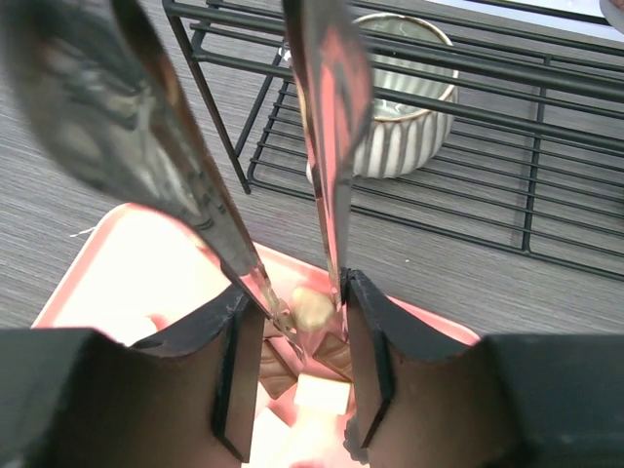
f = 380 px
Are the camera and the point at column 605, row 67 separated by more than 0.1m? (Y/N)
Y

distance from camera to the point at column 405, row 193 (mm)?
around 300mm

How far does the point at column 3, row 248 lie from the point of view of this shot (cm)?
around 30.0cm

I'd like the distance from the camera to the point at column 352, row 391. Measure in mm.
around 245mm

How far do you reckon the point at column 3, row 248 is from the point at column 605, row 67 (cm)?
around 52.6cm

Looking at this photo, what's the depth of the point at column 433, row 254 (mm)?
around 284mm

